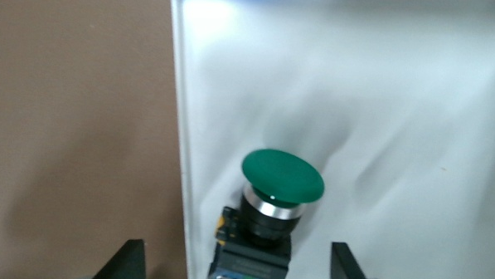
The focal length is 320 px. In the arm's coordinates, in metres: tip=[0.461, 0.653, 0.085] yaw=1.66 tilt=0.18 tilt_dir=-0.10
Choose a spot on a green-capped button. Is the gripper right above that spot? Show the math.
Green-capped button: at (271, 218)
Going straight down, the gripper lands at: (244, 216)
Gap right in the picture ≈ 0.016 m
Gap up in the picture ≈ 0.003 m
Picture right, in the arm's axes = (cos(yaw), sin(yaw)) = (cos(1.66), sin(1.66)) = (-0.089, 0.996)
Picture up, in the arm's axes = (-sin(yaw), cos(yaw)) = (-0.996, -0.089)
Move = gap right × picture right + gap up × picture up = 0.016 × (-0.089, 0.996) + 0.003 × (-0.996, -0.089) = (-0.004, 0.016) m
Target = tip + move = (0.461, 0.653) + (-0.004, 0.016) = (0.457, 0.669) m
Distance to move = √((-0.004)² + 0.016²) = 0.016 m
Lined up (within 0.02 m)? 0.016 < 0.02, so yes
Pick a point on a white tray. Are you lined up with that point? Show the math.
White tray: at (391, 83)
Going straight down, the gripper lands at: (244, 216)
Gap right in the picture ≈ 0.096 m
Gap up in the picture ≈ 0.075 m
Picture right, in the arm's axes = (cos(yaw), sin(yaw)) = (cos(1.66), sin(1.66)) = (-0.089, 0.996)
Picture up, in the arm's axes = (-sin(yaw), cos(yaw)) = (-0.996, -0.089)
Move = gap right × picture right + gap up × picture up = 0.096 × (-0.089, 0.996) + 0.075 × (-0.996, -0.089) = (-0.083, 0.089) m
Target = tip + move = (0.461, 0.653) + (-0.083, 0.089) = (0.378, 0.742) m
Distance to move = √((-0.083)² + 0.089²) = 0.122 m
Lined up (within 0.02 m)? 0.122 ≥ 0.02, so no
